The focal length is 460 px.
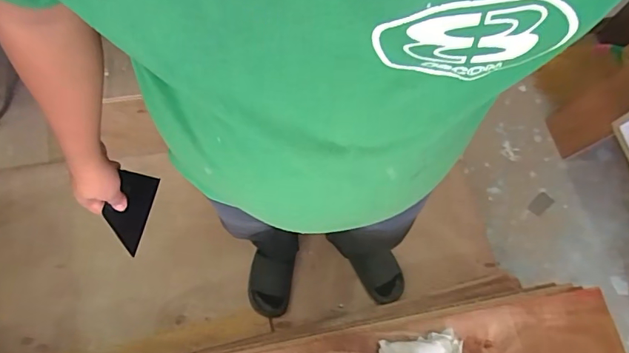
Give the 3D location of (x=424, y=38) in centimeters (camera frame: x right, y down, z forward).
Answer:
(5.6, -7.1, 24.5)

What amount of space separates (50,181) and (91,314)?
405 mm

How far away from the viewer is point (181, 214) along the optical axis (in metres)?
1.33

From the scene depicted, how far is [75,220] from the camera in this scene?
4.153 ft

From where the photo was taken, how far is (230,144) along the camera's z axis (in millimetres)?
340

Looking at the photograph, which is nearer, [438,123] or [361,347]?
[438,123]

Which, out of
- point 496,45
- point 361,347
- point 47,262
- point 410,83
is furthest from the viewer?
point 47,262

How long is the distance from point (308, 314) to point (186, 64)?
1.10 meters

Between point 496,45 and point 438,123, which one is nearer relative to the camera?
point 496,45

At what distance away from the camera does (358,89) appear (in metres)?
0.29

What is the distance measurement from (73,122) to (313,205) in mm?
330

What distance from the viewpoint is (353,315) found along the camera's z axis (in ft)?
4.21

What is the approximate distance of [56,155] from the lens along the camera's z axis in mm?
1309

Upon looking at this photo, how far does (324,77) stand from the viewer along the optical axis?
0.28 metres

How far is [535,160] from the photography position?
154.3cm

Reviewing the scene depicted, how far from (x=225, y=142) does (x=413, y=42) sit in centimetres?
15.7

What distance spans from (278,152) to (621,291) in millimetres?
1473

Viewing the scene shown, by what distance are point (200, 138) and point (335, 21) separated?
0.16 meters

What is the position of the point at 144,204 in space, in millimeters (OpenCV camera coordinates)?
(-282, 46, 748)

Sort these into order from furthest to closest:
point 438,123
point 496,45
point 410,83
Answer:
point 438,123 → point 410,83 → point 496,45

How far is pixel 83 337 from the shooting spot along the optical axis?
1.17m

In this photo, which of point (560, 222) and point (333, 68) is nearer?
point (333, 68)

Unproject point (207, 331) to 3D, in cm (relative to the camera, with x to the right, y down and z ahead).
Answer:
(-28.5, 41.2, 121.7)
